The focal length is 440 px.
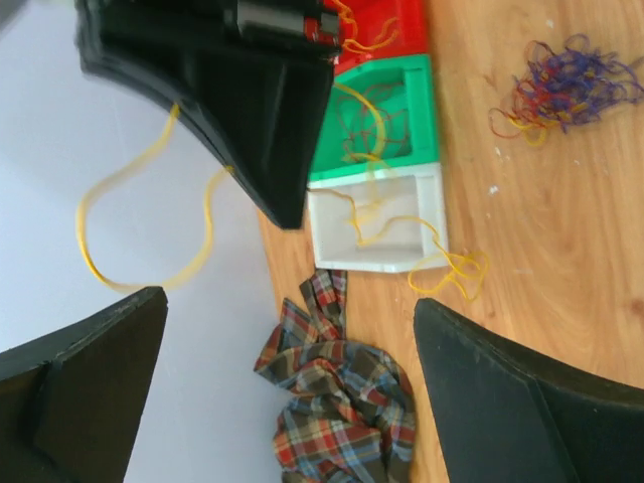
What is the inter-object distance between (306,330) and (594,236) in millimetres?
477

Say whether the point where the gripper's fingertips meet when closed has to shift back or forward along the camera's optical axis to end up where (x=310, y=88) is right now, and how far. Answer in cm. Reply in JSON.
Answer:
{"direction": "forward", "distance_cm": 4.5}

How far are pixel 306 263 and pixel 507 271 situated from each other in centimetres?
35.3

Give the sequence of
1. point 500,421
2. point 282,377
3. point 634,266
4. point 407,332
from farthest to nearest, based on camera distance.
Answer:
point 282,377 > point 407,332 > point 634,266 > point 500,421

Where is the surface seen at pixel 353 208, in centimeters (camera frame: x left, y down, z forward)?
(-4.6, -4.8, 65.2)

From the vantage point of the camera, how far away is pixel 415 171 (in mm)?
506

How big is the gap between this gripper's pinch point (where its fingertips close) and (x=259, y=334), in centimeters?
70.5

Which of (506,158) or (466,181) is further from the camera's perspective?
(466,181)

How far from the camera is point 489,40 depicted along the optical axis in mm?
472

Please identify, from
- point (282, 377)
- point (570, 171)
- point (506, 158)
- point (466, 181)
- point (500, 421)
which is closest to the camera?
point (500, 421)

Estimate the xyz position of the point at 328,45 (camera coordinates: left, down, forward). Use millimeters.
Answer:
(-2, -81, 181)

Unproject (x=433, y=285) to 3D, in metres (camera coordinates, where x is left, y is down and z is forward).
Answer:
(-0.142, 0.057, 0.573)

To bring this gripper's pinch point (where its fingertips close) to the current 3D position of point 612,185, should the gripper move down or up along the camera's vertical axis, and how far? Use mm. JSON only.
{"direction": "up", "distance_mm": 71}

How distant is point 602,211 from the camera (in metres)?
0.42

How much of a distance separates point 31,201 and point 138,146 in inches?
7.53

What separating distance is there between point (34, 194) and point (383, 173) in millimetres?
507

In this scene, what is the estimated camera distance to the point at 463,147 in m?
0.51

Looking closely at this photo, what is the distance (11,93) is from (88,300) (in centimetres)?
32.9

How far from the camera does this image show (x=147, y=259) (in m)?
0.71

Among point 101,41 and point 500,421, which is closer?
point 500,421

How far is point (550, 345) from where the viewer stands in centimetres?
47.5

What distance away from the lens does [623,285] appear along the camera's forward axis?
41.8cm

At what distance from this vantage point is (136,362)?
0.393ft

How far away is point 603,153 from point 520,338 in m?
0.21

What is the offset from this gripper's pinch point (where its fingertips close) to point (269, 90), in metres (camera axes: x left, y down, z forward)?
(0.011, -0.084, 0.035)

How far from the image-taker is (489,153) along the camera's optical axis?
1.613ft

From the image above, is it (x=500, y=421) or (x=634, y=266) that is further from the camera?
(x=634, y=266)
